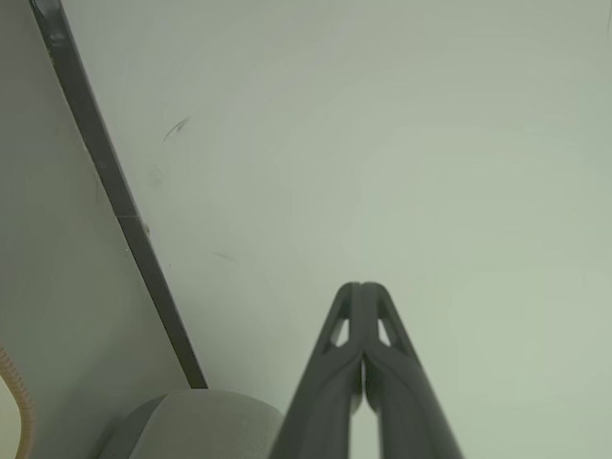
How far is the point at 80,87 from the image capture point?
0.752 metres

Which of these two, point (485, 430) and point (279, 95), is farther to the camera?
point (485, 430)

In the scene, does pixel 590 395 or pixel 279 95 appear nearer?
pixel 279 95

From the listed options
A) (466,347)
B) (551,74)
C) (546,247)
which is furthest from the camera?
(466,347)

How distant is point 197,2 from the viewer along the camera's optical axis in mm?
661

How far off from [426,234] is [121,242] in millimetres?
633

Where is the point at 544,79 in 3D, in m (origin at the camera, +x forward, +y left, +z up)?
(0.615, -0.390, 0.249)

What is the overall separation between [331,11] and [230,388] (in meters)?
0.920

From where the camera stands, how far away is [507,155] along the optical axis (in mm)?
687

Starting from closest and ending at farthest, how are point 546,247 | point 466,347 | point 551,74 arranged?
point 551,74, point 546,247, point 466,347

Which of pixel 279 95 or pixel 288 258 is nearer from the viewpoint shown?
pixel 279 95

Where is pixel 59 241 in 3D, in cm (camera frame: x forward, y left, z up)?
(73.9, 41.4, -2.1)

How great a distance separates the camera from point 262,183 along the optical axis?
0.795 m

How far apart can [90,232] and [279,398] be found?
624 mm

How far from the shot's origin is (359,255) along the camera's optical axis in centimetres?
83.7

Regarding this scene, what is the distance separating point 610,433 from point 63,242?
1358mm

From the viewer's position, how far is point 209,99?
0.732m

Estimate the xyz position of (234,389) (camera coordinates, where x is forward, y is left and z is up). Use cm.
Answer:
(109.4, 18.7, -42.3)

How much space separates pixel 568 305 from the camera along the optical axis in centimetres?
80.6

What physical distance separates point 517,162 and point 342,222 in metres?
0.349

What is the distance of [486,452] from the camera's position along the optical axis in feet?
3.543

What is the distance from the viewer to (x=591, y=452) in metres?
1.008

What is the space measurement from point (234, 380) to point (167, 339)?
0.199 m
